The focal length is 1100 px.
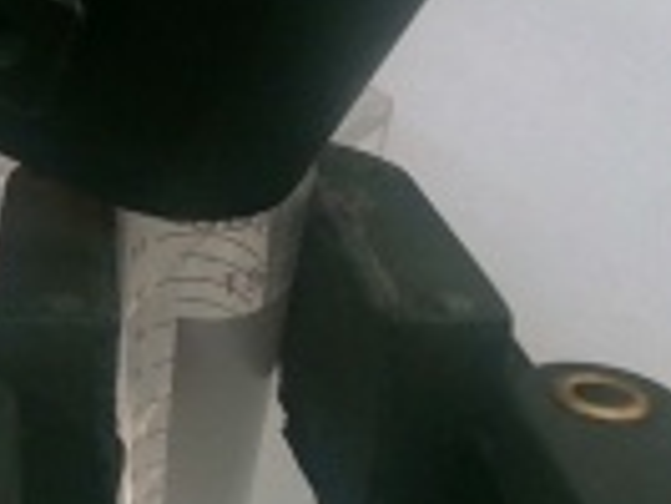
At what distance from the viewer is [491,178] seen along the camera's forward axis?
302 mm

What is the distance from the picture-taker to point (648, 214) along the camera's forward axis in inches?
11.86

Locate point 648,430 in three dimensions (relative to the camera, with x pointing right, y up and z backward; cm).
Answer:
(1.9, -1.1, -7.5)

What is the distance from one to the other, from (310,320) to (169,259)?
1.3cm

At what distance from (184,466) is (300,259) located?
0.02m

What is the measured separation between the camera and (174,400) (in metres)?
0.10

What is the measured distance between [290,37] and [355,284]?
0.02 metres

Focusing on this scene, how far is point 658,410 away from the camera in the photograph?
0.254 feet

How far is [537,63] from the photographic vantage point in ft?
1.11

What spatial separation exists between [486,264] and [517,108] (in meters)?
0.06

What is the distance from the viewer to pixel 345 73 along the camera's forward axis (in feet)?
0.29

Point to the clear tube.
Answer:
[209,400]

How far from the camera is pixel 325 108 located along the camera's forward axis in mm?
91

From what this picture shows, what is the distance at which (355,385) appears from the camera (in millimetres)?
83

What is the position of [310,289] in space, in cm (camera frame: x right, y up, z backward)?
(-0.2, -0.3, -9.3)
